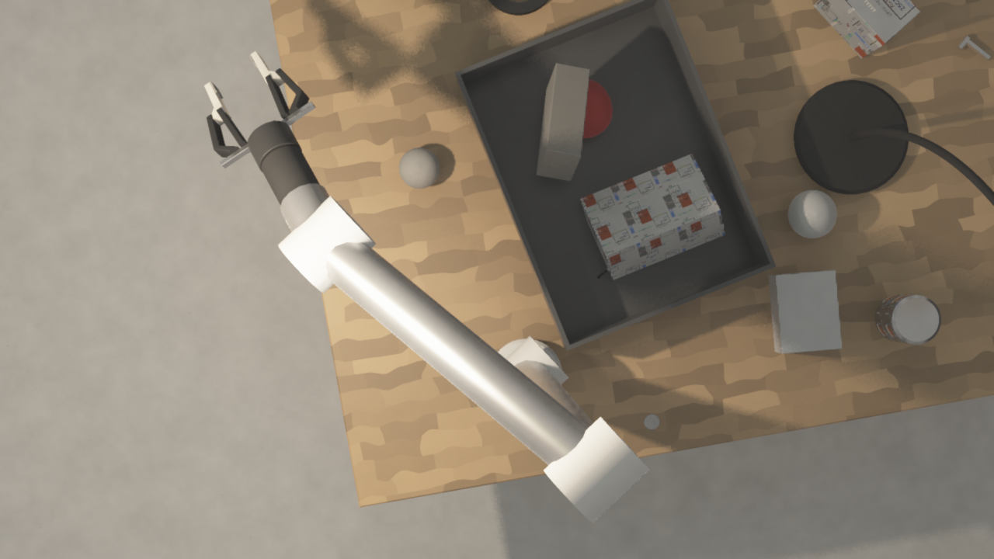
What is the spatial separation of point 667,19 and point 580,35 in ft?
0.446

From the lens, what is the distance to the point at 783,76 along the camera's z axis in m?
2.613

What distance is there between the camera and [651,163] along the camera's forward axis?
2.610m

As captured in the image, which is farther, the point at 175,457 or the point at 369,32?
the point at 175,457

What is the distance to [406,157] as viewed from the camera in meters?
2.567

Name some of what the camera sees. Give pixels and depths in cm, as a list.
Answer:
- coin (651, 421): 261.1 cm
- ball (419, 168): 255.6 cm

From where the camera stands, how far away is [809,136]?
2.595 m

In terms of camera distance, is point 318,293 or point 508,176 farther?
point 318,293

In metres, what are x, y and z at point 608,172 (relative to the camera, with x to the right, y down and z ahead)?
(0.155, -0.149, 2.610)

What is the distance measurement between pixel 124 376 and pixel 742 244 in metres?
1.176

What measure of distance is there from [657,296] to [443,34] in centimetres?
47.2

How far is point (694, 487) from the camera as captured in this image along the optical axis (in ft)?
10.558

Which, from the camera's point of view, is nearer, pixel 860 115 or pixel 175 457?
pixel 860 115

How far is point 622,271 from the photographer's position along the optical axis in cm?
254.5

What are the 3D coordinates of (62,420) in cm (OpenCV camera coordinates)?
(-74.7, 24.2, 321.8)

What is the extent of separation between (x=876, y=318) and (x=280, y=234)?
110.0 cm

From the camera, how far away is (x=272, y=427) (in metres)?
3.218

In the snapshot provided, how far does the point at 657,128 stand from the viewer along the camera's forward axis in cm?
261.0
